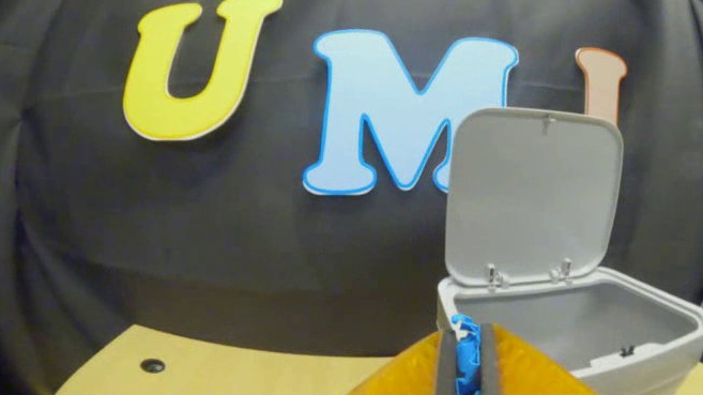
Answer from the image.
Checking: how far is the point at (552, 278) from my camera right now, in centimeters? In this image, the depth of the point at (552, 278) is roughly 35.2 cm.
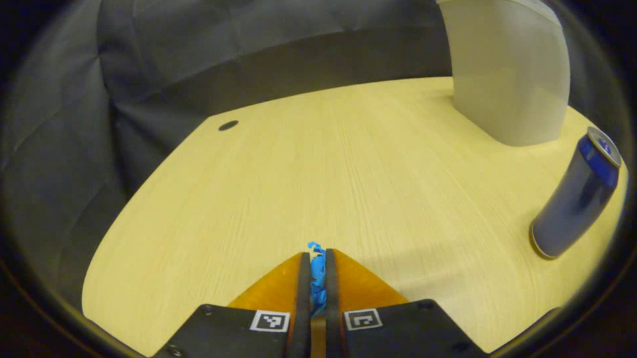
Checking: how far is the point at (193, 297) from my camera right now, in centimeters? In this image, the depth of the point at (193, 297) is roughly 16.3 cm.
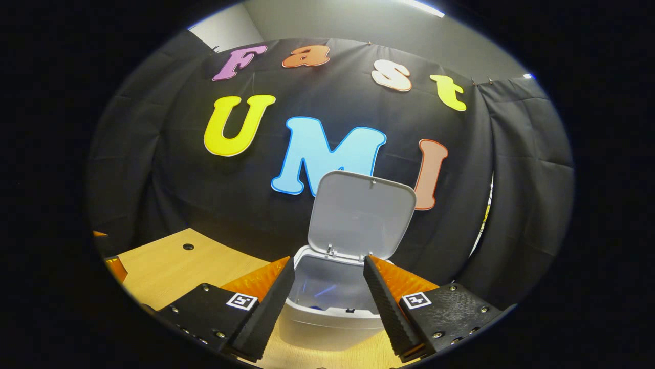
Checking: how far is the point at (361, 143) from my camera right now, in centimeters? In this image, the depth of the point at (361, 143) is roughly 49.9 cm.
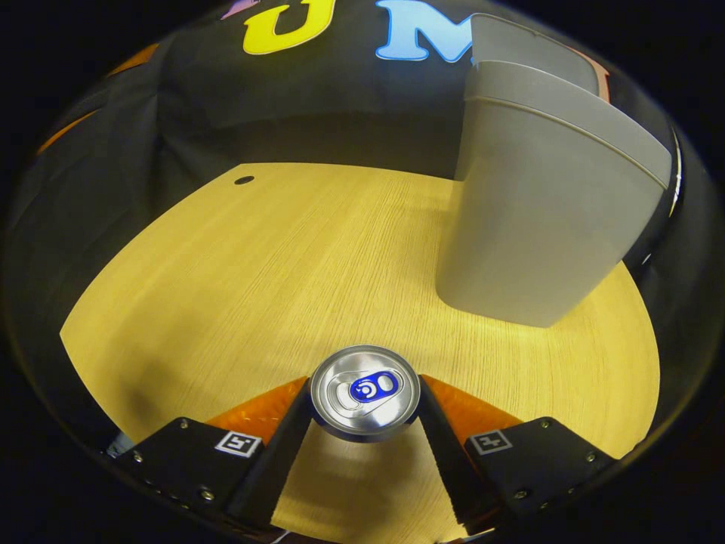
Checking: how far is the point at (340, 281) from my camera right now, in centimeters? In this image, the depth of the point at (340, 281) is roughly 27.9 cm.
